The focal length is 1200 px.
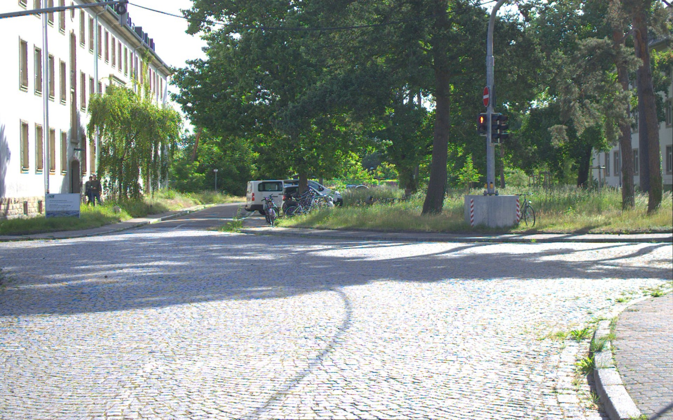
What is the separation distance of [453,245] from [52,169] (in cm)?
3012

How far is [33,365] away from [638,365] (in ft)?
16.6

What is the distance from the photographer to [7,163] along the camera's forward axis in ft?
151

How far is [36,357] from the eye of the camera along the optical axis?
10748 mm

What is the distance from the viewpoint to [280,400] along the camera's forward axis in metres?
8.45

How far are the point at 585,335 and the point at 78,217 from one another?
34.0 m

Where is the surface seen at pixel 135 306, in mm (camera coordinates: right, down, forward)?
(-2486, 1246, 15013)

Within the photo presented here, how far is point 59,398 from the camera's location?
28.3ft

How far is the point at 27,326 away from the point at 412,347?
452 cm

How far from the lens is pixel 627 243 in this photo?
2905cm

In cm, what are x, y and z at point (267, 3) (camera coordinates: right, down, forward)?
(-302, -908, 5416)

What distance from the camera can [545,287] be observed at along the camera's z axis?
17695 millimetres

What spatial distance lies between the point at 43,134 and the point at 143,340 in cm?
4227

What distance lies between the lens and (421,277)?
763 inches

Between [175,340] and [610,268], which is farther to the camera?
[610,268]

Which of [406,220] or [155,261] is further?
[406,220]

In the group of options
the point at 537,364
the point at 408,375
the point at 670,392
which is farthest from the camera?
the point at 537,364

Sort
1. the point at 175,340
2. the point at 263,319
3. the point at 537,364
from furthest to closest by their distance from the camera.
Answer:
1. the point at 263,319
2. the point at 175,340
3. the point at 537,364

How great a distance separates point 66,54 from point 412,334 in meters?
48.4

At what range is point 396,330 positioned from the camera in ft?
40.8

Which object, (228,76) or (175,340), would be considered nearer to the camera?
(175,340)

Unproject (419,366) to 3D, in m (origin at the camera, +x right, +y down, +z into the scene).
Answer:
(0.72, 1.35, 10.09)

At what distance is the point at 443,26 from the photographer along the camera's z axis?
41.5 m
